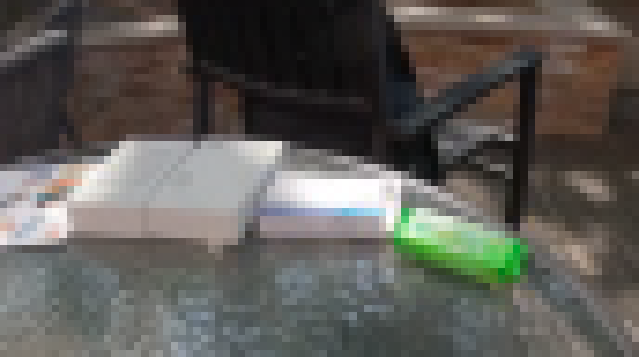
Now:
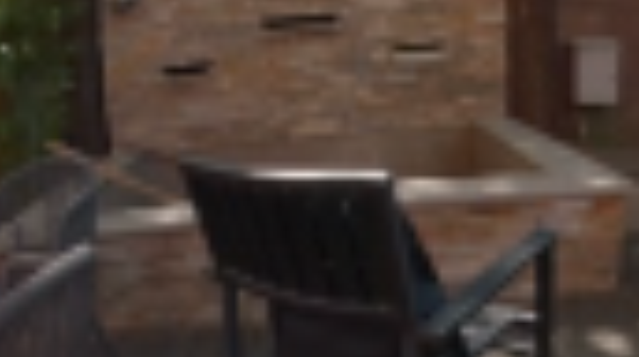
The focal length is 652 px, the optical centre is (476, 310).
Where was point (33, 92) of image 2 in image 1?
out of view
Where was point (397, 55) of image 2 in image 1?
out of view
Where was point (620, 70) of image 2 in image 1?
out of view
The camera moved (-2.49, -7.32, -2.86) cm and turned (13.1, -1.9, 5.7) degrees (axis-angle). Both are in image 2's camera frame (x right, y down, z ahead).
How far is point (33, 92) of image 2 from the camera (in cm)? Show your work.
In image 1: out of view, so can't triangulate
Depth ≈ 286.7 cm
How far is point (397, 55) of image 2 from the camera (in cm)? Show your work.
In image 1: out of view, so can't triangulate
Depth ≈ 386.7 cm
